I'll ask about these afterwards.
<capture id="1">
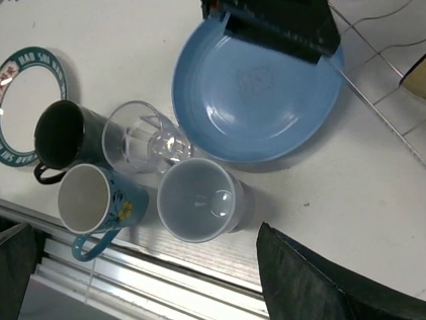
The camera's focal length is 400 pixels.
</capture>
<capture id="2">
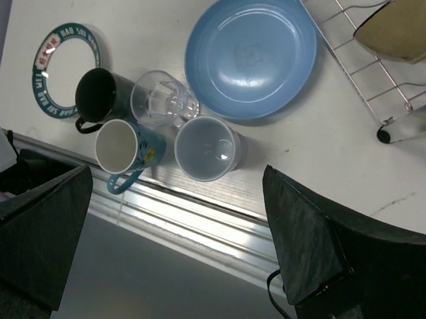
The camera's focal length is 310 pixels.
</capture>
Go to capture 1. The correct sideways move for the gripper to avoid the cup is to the right.
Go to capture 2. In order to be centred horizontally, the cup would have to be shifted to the right.
